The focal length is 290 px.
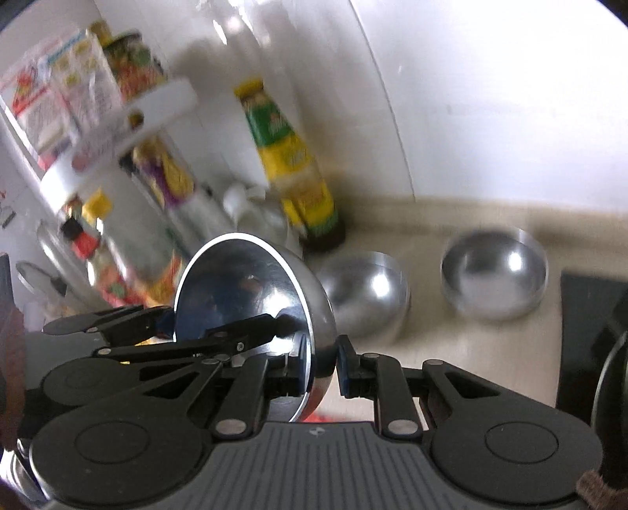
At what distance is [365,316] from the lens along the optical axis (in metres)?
0.31

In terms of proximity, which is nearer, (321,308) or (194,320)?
(321,308)

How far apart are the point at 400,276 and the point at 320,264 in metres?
0.16

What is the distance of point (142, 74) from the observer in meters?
0.21

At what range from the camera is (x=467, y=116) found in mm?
259

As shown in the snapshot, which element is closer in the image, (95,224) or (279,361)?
(279,361)

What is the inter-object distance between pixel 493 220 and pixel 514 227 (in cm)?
3.1

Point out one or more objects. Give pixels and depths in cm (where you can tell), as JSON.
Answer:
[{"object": "bowl", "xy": [236, 283], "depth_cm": 17.7}, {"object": "black hob", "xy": [589, 314]}, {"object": "white two-tier rack", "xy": [118, 130], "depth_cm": 21.1}]

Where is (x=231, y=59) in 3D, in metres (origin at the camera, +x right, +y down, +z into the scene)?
(-0.121, -0.305, 0.323)

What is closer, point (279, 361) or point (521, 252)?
point (279, 361)

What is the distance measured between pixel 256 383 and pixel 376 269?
25.2cm

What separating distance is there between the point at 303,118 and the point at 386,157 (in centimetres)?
12.5

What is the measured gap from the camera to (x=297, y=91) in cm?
33.1

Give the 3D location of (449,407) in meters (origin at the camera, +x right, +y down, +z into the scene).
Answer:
(0.033, 0.034, 0.063)

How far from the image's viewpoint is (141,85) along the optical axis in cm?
21.2

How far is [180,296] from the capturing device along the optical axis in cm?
16.5

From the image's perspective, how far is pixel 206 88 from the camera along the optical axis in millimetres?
381

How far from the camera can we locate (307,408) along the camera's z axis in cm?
11.8
